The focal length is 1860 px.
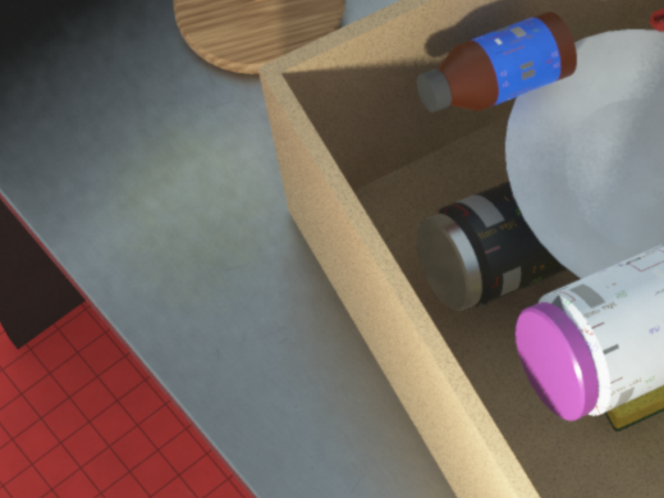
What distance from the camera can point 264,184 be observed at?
158.1cm

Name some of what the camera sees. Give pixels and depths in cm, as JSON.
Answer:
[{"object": "jar", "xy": [481, 250], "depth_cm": 141.3}, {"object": "plate", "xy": [644, 147], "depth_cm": 145.8}]

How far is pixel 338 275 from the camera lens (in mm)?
1479

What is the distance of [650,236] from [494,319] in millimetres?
154

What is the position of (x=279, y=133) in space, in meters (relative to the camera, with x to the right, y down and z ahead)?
(-0.040, -0.088, 1.423)

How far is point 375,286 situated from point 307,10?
390mm

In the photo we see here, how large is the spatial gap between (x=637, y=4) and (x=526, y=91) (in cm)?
18.5

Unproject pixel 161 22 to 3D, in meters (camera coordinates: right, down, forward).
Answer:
(-0.152, -0.202, 1.667)

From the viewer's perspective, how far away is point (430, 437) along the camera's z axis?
1424 mm

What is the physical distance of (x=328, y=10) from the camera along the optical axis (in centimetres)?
164.1

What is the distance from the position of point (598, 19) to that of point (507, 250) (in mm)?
237

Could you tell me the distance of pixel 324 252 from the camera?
149.1 centimetres

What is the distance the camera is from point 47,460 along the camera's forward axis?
235.4cm

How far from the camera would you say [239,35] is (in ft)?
5.37

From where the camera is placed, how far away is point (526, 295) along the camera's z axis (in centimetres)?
151.0
